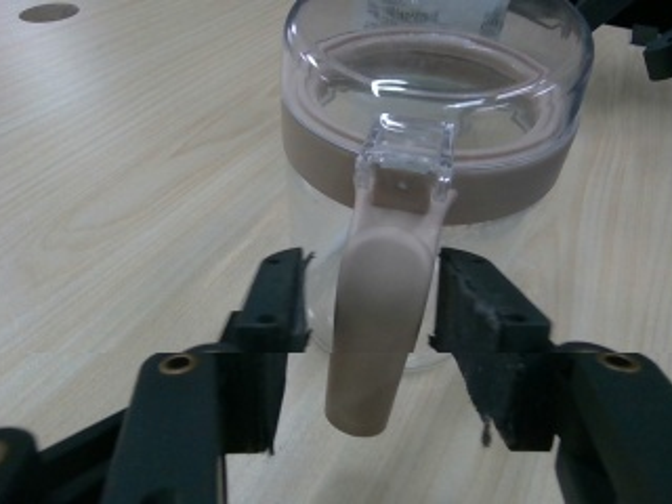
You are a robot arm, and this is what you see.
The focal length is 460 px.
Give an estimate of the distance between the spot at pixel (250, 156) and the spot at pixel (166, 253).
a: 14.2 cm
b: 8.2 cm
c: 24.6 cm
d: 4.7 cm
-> b
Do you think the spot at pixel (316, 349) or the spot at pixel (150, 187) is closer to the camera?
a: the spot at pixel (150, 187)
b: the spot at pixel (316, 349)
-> b
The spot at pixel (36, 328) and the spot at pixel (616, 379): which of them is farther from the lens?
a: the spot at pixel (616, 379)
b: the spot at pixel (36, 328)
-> b
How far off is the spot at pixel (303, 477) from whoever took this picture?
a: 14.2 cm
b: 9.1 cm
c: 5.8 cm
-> a
